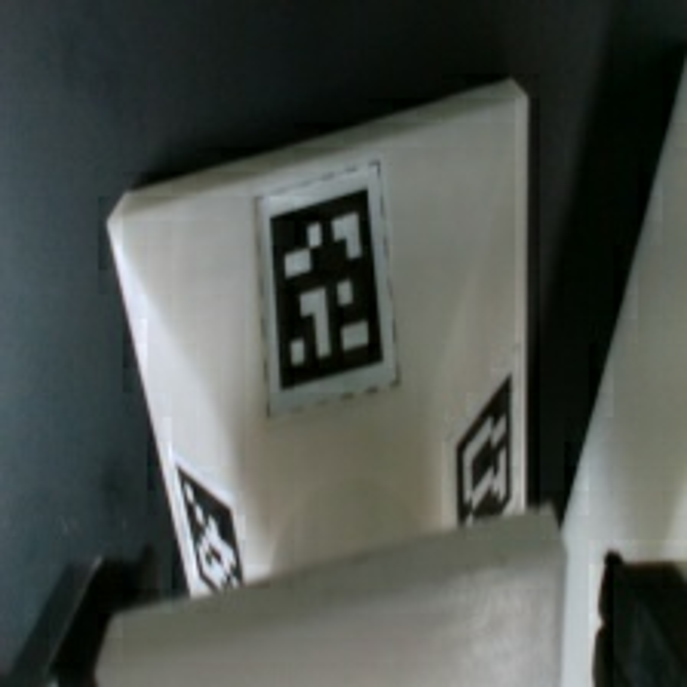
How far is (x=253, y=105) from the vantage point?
4.13 inches

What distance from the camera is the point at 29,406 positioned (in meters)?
0.121

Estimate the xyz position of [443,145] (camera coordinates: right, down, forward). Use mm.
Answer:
(19, -22, 98)

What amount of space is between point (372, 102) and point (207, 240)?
0.039 meters

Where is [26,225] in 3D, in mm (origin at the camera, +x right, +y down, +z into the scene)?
(-73, -14, 109)

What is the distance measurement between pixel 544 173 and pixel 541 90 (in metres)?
0.011

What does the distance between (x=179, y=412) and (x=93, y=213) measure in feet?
0.127

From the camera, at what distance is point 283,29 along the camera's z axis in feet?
0.332

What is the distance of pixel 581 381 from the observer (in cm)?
12.6

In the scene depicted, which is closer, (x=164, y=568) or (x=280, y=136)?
(x=280, y=136)

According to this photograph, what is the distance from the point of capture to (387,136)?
0.098 meters

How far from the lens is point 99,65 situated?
10.2cm

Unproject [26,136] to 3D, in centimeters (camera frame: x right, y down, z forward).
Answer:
(-6.9, -2.4, 10.5)

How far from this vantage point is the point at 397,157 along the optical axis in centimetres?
9.8

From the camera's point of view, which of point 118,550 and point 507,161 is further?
point 118,550

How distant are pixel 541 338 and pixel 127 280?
97mm

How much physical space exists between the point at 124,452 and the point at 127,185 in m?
0.041

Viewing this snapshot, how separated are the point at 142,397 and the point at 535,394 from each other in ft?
0.329

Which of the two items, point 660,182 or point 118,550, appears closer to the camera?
point 660,182

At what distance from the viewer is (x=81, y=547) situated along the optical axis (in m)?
0.132

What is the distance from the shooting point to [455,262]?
101 mm
